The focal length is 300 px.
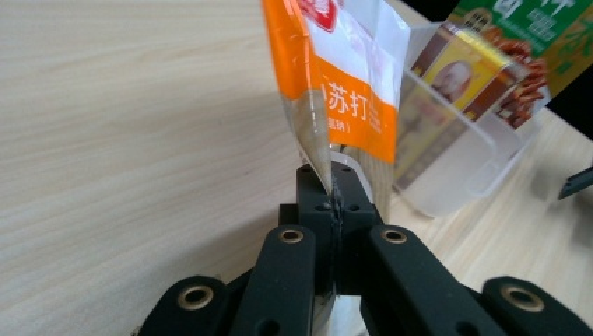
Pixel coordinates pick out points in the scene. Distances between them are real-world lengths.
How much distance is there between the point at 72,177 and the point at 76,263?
0.055 meters

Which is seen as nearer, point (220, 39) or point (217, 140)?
point (217, 140)

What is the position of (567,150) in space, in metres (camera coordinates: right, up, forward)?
(0.401, 0.026, 0.447)

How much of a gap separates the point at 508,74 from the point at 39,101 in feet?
0.989

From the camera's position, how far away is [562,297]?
25.5cm

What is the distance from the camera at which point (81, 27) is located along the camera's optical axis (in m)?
0.263

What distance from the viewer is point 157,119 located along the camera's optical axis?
227mm

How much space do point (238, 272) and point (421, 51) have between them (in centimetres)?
19.0

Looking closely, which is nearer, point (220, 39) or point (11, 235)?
point (11, 235)

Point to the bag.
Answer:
(350, 91)

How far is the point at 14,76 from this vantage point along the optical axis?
0.689 feet

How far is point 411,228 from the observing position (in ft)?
0.806

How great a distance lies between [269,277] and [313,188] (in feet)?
0.137

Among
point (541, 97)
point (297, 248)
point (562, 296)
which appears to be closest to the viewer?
point (297, 248)

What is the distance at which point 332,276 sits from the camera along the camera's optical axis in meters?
0.085

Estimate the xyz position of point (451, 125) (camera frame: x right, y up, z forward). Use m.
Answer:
(0.102, 0.029, 0.201)

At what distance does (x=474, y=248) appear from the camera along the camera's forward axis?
25.7 cm

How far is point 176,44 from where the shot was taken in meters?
0.293
